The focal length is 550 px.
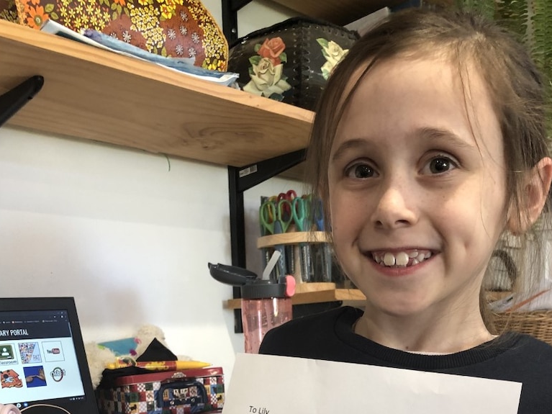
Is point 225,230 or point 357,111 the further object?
point 225,230

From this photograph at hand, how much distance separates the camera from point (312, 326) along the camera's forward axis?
2.32 ft

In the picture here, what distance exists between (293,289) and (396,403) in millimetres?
488

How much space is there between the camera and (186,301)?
1.05m

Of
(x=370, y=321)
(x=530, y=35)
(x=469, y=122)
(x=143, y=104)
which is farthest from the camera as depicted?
(x=530, y=35)

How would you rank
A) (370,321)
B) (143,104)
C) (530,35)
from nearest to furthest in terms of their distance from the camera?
(370,321), (143,104), (530,35)

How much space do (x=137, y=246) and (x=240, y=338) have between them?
0.97 feet

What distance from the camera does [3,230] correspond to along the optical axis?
837 mm

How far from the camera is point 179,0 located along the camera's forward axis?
817mm

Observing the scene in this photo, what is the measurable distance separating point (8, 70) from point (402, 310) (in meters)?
0.56

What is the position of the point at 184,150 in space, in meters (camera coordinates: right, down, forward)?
(-0.17, -0.11, 1.04)

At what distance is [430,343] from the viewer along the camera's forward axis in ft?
2.04

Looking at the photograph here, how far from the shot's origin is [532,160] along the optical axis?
628 mm

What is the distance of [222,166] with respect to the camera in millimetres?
1149

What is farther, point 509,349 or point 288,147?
point 288,147

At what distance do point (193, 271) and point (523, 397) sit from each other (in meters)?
0.68

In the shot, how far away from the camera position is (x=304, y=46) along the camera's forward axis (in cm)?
97

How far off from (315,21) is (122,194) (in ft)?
1.52

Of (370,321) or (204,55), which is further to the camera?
(204,55)

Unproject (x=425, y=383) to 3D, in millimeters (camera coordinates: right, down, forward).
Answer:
(114, 134, 421)

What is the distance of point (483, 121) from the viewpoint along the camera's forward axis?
1.86ft

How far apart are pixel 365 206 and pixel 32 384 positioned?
0.47 m

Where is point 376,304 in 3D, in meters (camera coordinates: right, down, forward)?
(0.11, 0.10, 0.59)
